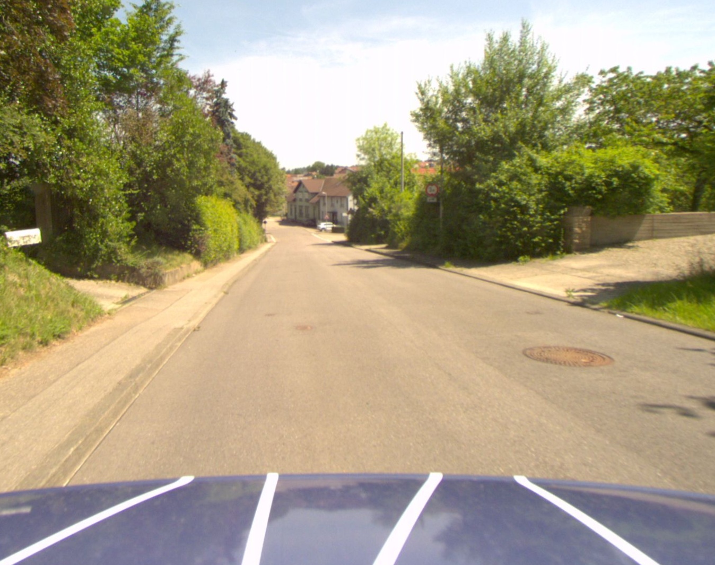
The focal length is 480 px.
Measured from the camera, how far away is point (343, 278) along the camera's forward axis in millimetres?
15006

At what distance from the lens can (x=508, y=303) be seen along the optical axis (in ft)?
33.0

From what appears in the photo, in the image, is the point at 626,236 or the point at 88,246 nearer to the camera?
the point at 88,246

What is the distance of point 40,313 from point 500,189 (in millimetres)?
13433

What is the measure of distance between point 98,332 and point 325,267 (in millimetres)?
12653

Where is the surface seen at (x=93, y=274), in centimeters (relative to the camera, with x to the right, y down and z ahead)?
(-628, -17, 1057)

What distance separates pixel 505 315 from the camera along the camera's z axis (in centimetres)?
888

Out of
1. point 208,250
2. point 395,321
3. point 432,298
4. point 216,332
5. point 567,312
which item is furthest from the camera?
point 208,250

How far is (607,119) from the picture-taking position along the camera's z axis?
65.8ft

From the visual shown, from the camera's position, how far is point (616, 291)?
10588mm

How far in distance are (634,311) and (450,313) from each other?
2731 millimetres

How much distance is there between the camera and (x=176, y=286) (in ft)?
41.3

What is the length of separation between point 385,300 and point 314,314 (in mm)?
1947

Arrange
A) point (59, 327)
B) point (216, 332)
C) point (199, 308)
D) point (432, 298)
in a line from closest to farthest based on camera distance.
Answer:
point (59, 327) < point (216, 332) < point (199, 308) < point (432, 298)

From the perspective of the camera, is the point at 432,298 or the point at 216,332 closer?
the point at 216,332

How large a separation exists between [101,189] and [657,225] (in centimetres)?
1564

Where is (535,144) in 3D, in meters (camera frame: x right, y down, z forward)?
(6.01, -4.89, 17.80)

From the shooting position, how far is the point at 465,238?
1917 centimetres

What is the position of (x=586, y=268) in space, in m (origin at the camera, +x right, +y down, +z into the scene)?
(5.46, -0.43, 13.14)

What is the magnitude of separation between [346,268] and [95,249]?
31.2 feet

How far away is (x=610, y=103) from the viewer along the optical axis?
21.2 meters

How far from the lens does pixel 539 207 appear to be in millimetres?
15282

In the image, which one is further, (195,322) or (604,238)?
(604,238)
